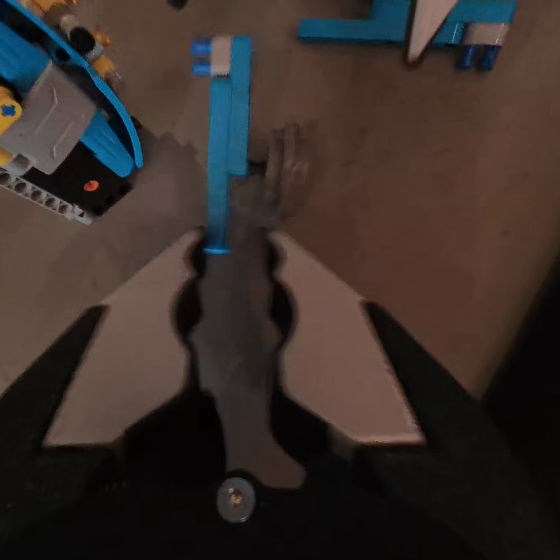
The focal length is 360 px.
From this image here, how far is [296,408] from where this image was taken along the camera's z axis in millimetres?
71

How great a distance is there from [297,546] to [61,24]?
0.160 m

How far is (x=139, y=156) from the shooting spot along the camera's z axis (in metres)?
0.162

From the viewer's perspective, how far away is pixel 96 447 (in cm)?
6.0

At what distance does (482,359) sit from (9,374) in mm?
214

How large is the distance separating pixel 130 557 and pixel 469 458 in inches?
2.14

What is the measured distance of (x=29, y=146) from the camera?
117 millimetres

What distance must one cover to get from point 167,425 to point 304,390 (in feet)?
0.089

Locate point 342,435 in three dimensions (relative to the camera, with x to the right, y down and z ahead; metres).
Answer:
(0.010, 0.027, 0.067)

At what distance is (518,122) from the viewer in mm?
157

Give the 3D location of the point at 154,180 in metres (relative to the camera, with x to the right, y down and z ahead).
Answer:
(-0.067, -0.053, 0.179)

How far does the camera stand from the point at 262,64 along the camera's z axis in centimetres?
18.1

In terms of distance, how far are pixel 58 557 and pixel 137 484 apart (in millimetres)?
13

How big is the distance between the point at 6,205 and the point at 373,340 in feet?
0.710

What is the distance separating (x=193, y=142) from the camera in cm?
17.9

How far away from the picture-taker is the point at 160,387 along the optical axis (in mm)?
71

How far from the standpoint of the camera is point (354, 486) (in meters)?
0.068

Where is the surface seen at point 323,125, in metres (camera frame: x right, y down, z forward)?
(0.018, -0.074, 0.170)
